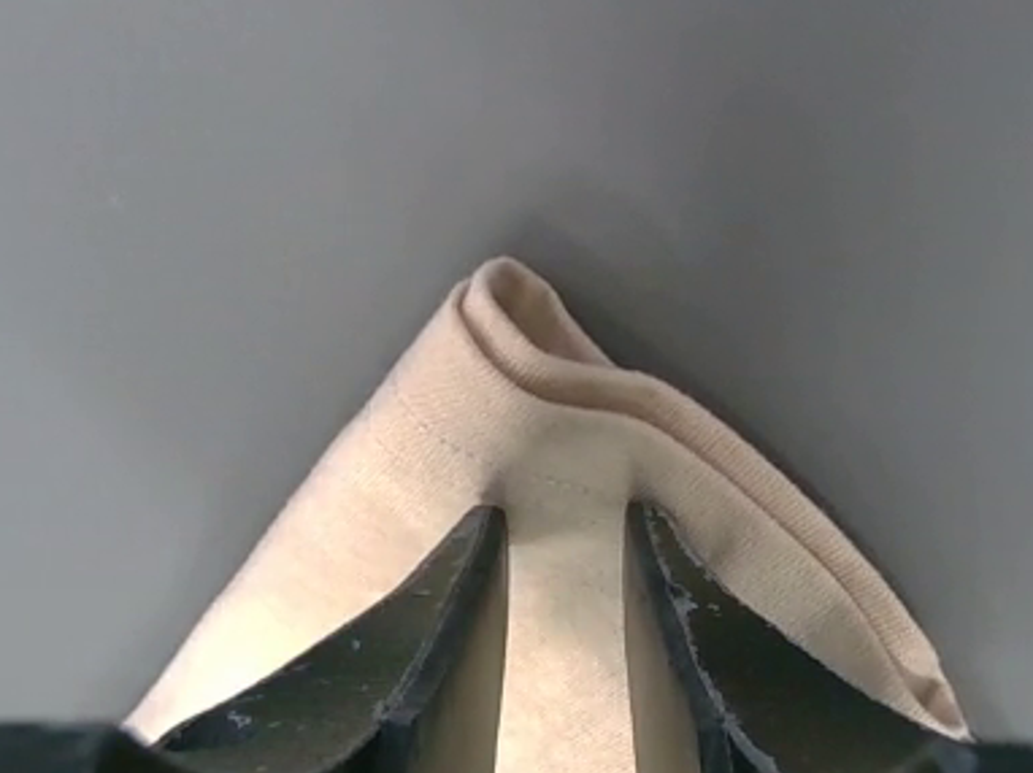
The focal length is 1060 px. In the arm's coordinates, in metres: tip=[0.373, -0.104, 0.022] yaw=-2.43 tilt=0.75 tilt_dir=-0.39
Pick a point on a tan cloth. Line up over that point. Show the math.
Tan cloth: pixel (504, 409)
Spot straight below the gripper: (565, 528)
Gap right in the picture ≈ -0.006 m
Gap up in the picture ≈ 0.019 m
Picture right, in the arm's axes = (cos(yaw), sin(yaw)) = (cos(-2.43), sin(-2.43)) = (-0.757, -0.653)
Picture up, in the arm's axes = (-sin(yaw), cos(yaw)) = (0.653, -0.757)
Move = gap right × picture right + gap up × picture up = -0.006 × (-0.757, -0.653) + 0.019 × (0.653, -0.757) = (0.017, -0.010) m
New position = tip + move = (0.373, -0.104) + (0.017, -0.010) = (0.390, -0.114) m
Distance to move = √(0.017² + (-0.010)²) = 0.01972 m
Already lined up (within 0.02 m)? 0.01972 < 0.02, so yes
